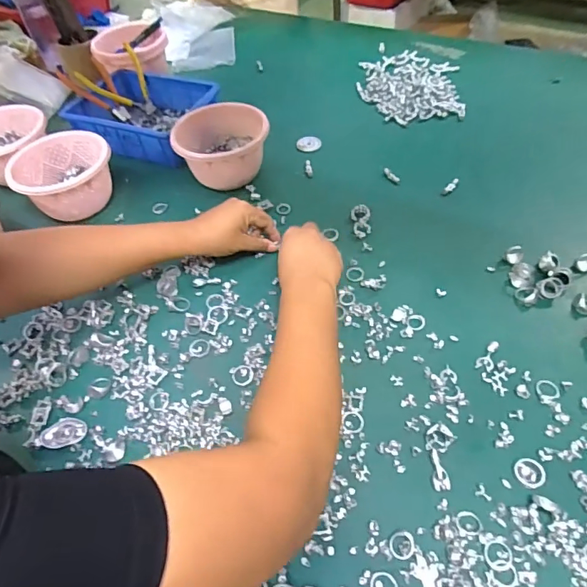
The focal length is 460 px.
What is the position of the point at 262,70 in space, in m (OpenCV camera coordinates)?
(-0.066, -0.478, 0.988)

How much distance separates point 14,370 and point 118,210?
29.2cm

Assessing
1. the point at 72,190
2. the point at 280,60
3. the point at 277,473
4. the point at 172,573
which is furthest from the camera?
the point at 280,60

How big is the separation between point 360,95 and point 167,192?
41.8 cm

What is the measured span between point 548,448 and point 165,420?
389mm

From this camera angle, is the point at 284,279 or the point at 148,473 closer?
the point at 148,473

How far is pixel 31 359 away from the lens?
0.564 metres

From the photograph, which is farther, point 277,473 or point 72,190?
point 72,190

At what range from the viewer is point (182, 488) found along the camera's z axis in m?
0.266

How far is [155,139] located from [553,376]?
0.682 meters

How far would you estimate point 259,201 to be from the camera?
2.359 ft

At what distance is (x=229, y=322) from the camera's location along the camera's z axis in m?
0.578

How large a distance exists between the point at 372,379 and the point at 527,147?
0.492 m

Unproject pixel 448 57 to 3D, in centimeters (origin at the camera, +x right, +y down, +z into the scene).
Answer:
(31.9, -48.7, 95.1)

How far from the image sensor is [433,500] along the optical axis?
43.2 cm

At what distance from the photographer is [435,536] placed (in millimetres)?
413

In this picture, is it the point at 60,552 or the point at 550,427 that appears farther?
the point at 550,427

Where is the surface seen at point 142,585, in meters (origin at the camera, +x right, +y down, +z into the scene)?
(-0.075, 0.144, 0.231)

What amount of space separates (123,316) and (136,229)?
4.57 inches

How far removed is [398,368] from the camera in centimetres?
52.3

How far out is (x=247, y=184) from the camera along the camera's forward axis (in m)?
0.741

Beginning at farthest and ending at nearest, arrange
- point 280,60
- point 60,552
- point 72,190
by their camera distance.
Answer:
point 280,60 → point 72,190 → point 60,552

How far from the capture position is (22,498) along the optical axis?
209 mm
